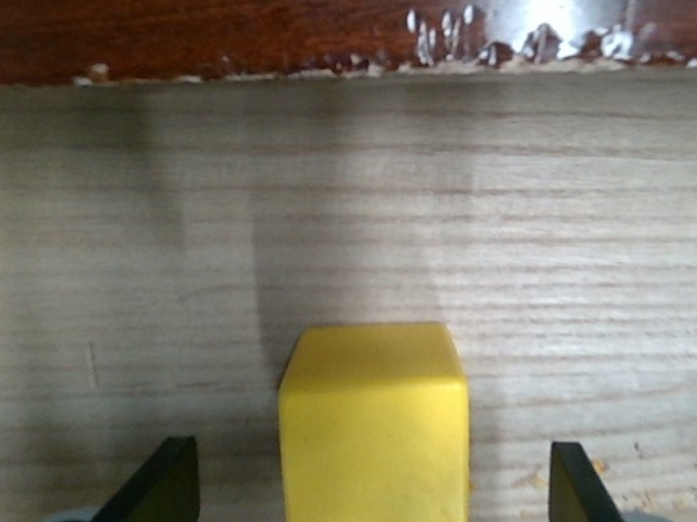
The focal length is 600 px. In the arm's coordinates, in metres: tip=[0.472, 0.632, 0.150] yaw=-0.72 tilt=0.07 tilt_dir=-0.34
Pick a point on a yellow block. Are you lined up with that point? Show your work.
Yellow block: at (372, 398)
Where the gripper would land: (379, 456)
Error right in the image ≈ -0.002 m
Error up in the image ≈ 0.019 m
Image right, in the arm's axes = (cos(yaw), sin(yaw)) = (cos(-0.72), sin(-0.72)) = (0.752, -0.659)
Image up, in the arm's axes = (-sin(yaw), cos(yaw)) = (0.659, 0.752)
Move = error right × image right + error up × image up = -0.002 × (0.752, -0.659) + 0.019 × (0.659, 0.752) = (0.011, 0.016) m
New position = tip + move = (0.472, 0.632) + (0.011, 0.016) = (0.483, 0.648) m
Length of the move = √(0.011² + 0.016²) = 0.019 m
Lined up (within 0.02 m)? 0.019 < 0.02, so yes
